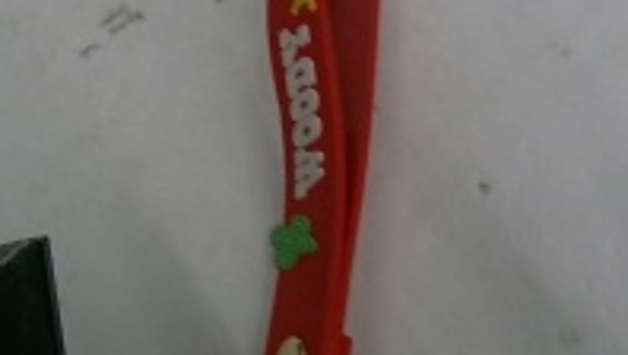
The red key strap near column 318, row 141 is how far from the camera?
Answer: approx. 0.129 m
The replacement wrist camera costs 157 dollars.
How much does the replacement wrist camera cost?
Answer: The replacement wrist camera costs 157 dollars.
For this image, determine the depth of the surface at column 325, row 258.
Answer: approx. 0.122 m
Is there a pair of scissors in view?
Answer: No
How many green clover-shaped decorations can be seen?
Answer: One
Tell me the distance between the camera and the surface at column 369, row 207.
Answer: approx. 0.134 m
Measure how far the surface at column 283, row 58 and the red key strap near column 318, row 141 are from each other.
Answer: approx. 0.020 m
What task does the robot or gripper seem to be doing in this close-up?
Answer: Approaching a red strap, perhaps to grasp it
